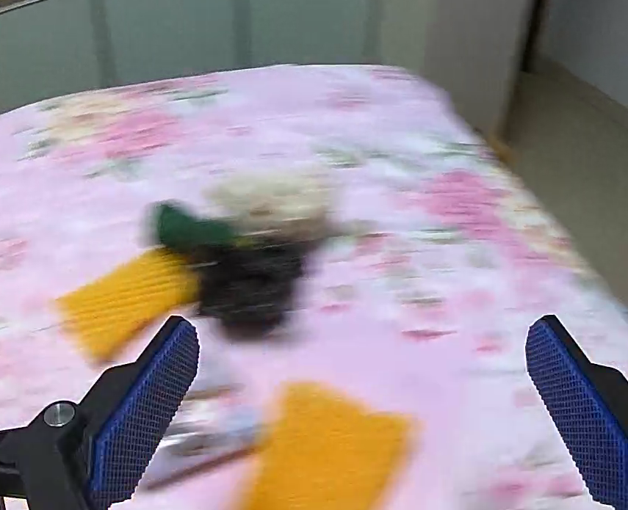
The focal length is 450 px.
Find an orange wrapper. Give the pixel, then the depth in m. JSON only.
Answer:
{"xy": [323, 472], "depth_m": 0.187}

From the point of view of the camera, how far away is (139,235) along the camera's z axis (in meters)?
0.306

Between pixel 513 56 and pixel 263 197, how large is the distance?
3.602 feet

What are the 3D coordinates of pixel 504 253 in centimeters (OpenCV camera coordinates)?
(12.9, 0.1, 28.8)

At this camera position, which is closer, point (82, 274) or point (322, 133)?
point (82, 274)

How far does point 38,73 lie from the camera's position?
3.016 ft

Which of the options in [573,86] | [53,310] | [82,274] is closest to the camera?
[53,310]

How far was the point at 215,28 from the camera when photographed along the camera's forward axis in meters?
1.024

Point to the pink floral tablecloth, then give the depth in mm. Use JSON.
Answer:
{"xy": [81, 186], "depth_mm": 339}

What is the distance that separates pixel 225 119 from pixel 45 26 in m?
0.830

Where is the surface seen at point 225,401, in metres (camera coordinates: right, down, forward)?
(-0.043, 0.070, 0.205)

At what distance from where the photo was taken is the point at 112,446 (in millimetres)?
70

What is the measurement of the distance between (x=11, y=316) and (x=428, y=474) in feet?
0.877

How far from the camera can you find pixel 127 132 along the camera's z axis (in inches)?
15.34

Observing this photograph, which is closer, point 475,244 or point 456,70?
point 475,244

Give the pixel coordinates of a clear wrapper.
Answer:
(206,439)

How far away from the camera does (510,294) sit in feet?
0.869

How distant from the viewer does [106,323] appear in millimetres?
236

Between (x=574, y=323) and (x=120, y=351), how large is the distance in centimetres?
27.0

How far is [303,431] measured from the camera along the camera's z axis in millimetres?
200
